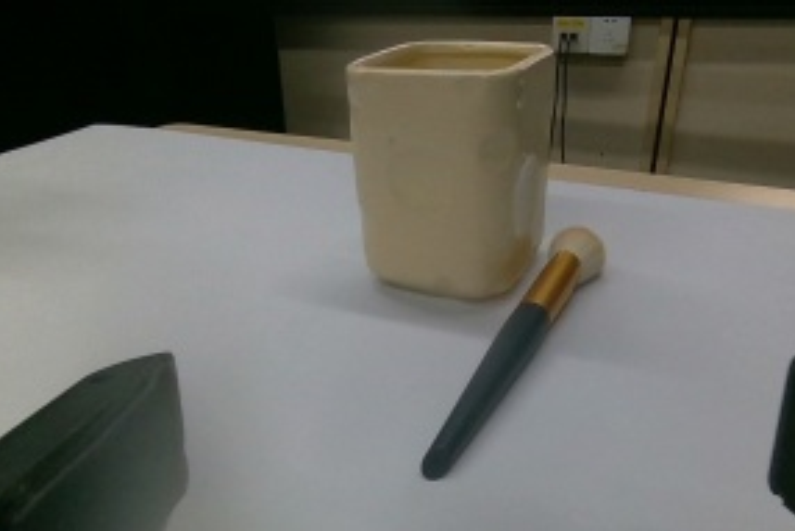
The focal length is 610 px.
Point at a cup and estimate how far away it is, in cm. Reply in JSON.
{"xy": [448, 98], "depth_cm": 24.6}
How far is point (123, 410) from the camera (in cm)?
7.5
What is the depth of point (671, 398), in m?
0.234
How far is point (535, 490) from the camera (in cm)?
20.0
